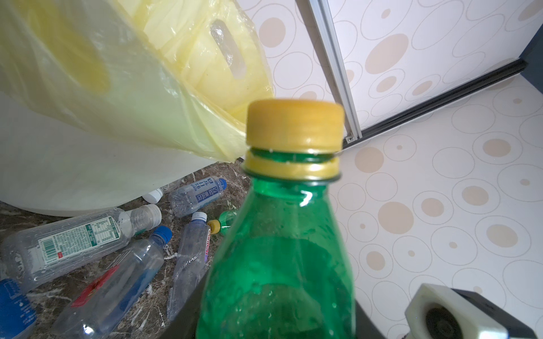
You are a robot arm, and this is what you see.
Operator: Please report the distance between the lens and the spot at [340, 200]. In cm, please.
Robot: 77.9
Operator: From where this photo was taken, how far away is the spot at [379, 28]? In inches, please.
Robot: 17.1
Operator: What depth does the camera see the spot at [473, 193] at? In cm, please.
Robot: 58.5
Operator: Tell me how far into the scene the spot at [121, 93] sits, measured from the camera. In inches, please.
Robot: 4.2
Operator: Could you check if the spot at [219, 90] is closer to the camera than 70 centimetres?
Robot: Yes
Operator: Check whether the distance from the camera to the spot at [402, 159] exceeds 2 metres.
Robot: No
